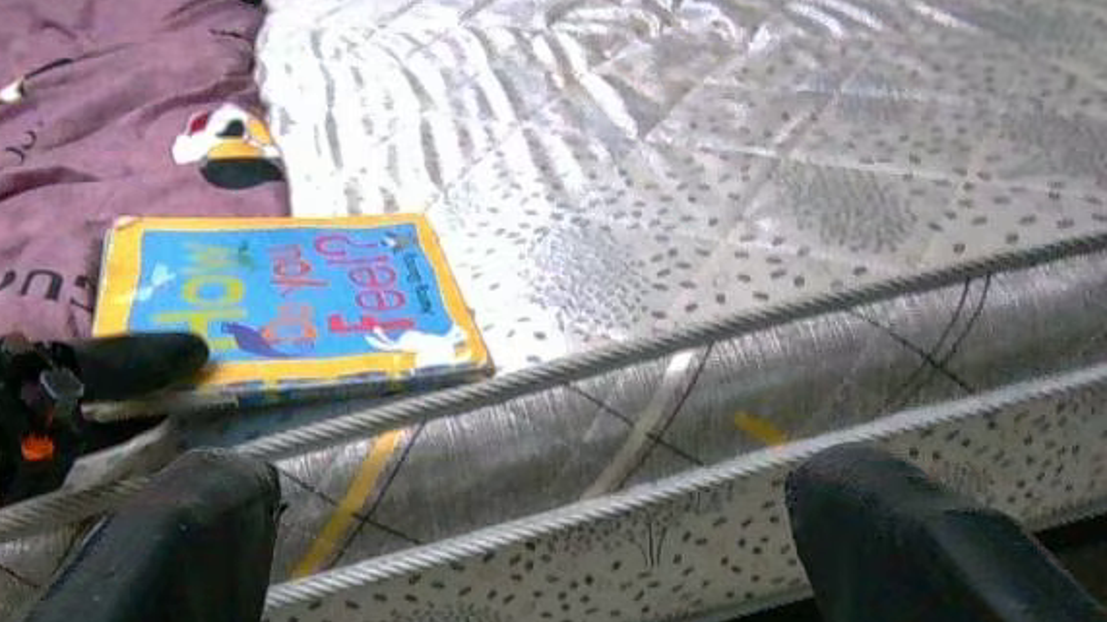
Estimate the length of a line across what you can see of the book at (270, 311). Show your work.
Physical span ≈ 19.0 cm
Edge pixels: (95, 313), (468, 310)
Span in the image = √((468 − 95)² + (313 − 310)²) = 373 px
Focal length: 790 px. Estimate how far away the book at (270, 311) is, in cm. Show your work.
Depth = focal length × physical span / span in the image = 790 × 19.0 / 373 = 40.2 cm
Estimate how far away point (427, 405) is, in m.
0.373
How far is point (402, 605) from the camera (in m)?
0.406
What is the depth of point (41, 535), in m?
0.355
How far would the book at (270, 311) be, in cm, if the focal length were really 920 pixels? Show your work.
Depth = focal length × physical span / span in the image = 920 × 19.0 / 373 = 46.9 cm
